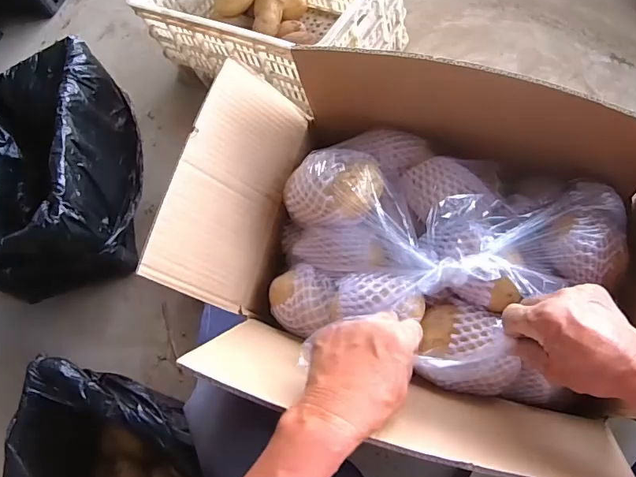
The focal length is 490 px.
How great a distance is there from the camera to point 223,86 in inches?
20.98

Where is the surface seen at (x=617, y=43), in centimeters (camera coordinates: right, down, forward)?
(69.7, -46.0, 91.5)

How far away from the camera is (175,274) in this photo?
48.6 cm

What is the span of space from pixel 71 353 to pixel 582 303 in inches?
38.59

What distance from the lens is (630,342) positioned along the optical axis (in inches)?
12.40

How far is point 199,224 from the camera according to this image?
50.6 cm

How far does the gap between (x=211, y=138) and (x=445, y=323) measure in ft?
1.034

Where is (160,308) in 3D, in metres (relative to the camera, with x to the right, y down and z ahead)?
(-0.316, 0.140, 0.933)

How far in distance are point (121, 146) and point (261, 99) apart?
1.753 feet

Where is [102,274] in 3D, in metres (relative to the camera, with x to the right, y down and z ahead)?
(-0.457, 0.075, 0.953)

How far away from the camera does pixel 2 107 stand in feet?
2.938

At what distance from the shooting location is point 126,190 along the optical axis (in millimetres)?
970

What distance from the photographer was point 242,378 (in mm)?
417

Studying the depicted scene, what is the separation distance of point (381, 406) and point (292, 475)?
0.089m

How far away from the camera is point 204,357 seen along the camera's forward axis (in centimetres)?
43.9

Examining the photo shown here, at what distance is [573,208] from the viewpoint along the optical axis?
46.5 cm

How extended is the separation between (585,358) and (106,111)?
0.958m
